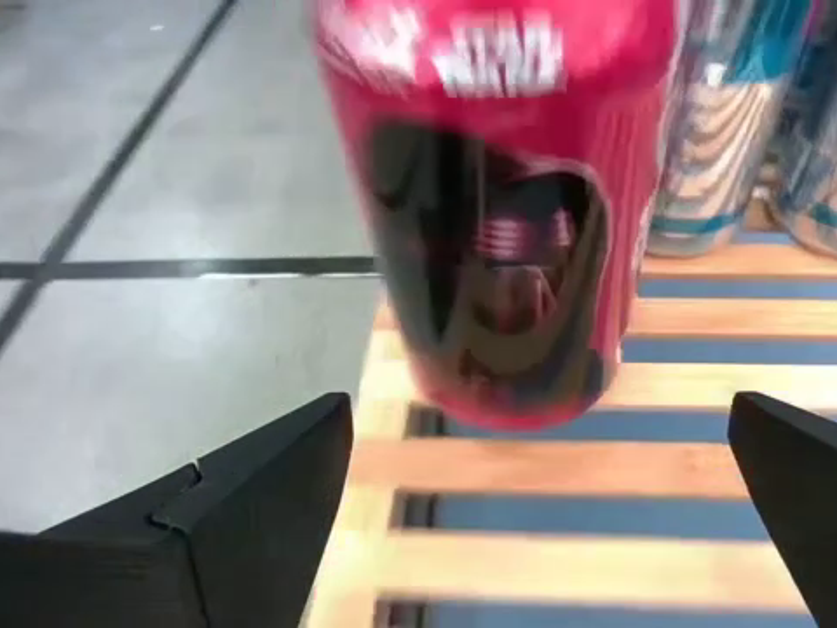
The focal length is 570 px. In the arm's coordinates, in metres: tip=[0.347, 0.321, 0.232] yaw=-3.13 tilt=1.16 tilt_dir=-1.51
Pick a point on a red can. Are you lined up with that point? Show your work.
Red can: at (494, 208)
Going straight down, the gripper lands at: (554, 563)
Gap right in the image: about -0.006 m
Gap up in the image: about 0.025 m
Image right, in the arm's axes = (cos(yaw), sin(yaw)) = (cos(-3.13), sin(-3.13)) = (-1.000, -0.012)
Image up, in the arm's axes = (-sin(yaw), cos(yaw)) = (0.012, -1.000)
Move = gap right * image right + gap up * image up = -0.006 * (-1.000, -0.012) + 0.025 * (0.012, -1.000) = (0.006, -0.025) m
New position = tip + move = (0.347, 0.321) + (0.006, -0.025) = (0.353, 0.296) m
Length of the move = sqrt(0.006^2 + (-0.025)^2) = 0.026 m
Lined up (within 0.02 m)? 0.026 >= 0.02, so no
